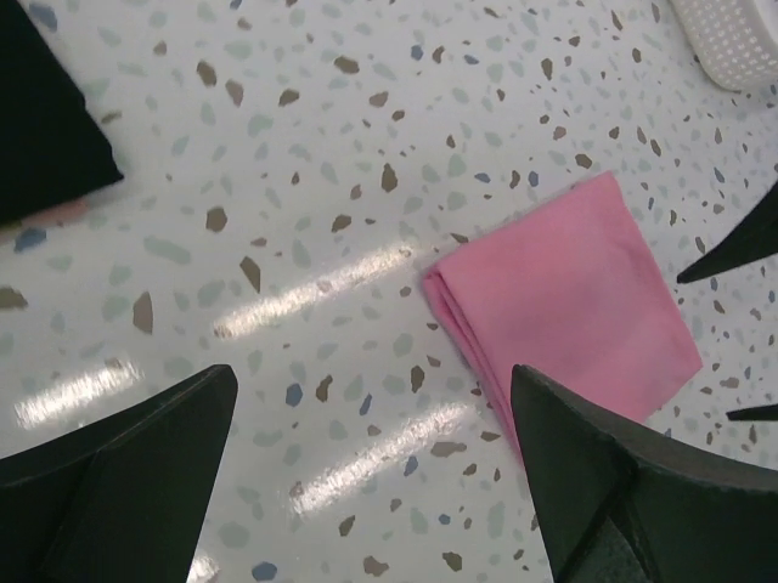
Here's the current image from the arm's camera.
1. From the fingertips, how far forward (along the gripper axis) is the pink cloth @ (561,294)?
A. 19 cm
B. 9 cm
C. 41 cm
A
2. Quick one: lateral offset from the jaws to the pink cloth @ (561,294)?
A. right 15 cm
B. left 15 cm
A
